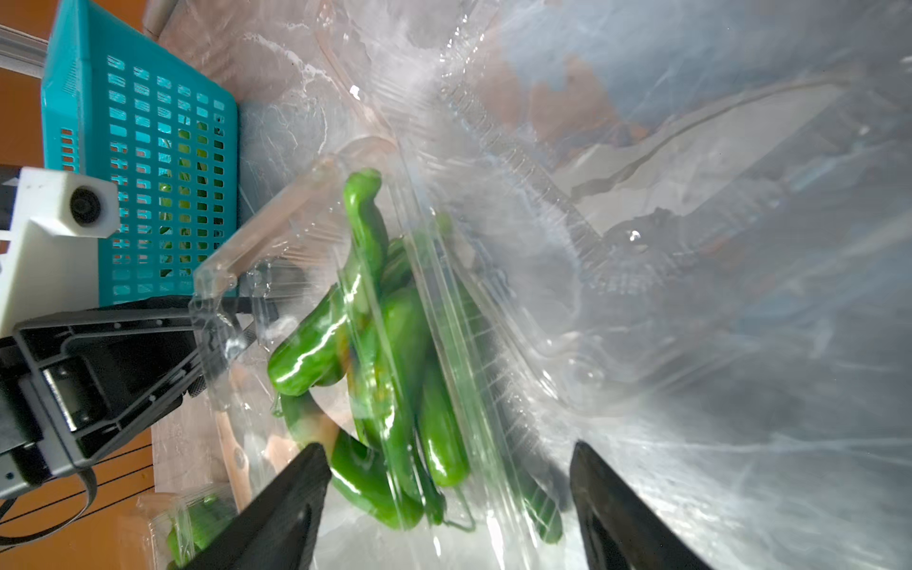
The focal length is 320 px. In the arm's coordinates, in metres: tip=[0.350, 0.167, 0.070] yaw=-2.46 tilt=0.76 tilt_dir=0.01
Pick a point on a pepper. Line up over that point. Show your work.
Pepper: at (315, 343)
Going straight down, the gripper lands at: (528, 398)
Gap right in the picture ≈ -0.070 m
Gap up in the picture ≈ 0.023 m
Picture right, in the arm's axes = (cos(yaw), sin(yaw)) = (cos(-2.46), sin(-2.46)) = (-0.777, -0.630)
Picture up, in the arm's axes = (-sin(yaw), cos(yaw)) = (0.630, -0.777)
Move = gap right * picture right + gap up * picture up = -0.070 * (-0.777, -0.630) + 0.023 * (0.630, -0.777) = (0.069, 0.026) m
Target = tip + move = (0.350, 0.167) + (0.069, 0.026) = (0.419, 0.193) m
Length of the move = sqrt(0.069^2 + 0.026^2) = 0.074 m
Already lined up (within 0.02 m)? 0.074 >= 0.02, so no
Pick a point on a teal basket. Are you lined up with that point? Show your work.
Teal basket: at (137, 119)
Going straight down, the gripper lands at: (528, 398)
Gap right in the picture ≈ -0.267 m
Gap up in the picture ≈ 0.155 m
Picture right, in the arm's axes = (cos(yaw), sin(yaw)) = (cos(-2.46), sin(-2.46)) = (-0.777, -0.630)
Picture up, in the arm's axes = (-sin(yaw), cos(yaw)) = (0.630, -0.777)
Move = gap right * picture right + gap up * picture up = -0.267 * (-0.777, -0.630) + 0.155 * (0.630, -0.777) = (0.305, 0.048) m
Target = tip + move = (0.350, 0.167) + (0.305, 0.048) = (0.655, 0.215) m
Length of the move = sqrt(0.305^2 + 0.048^2) = 0.309 m
Lined up (within 0.02 m)? 0.309 >= 0.02, so no
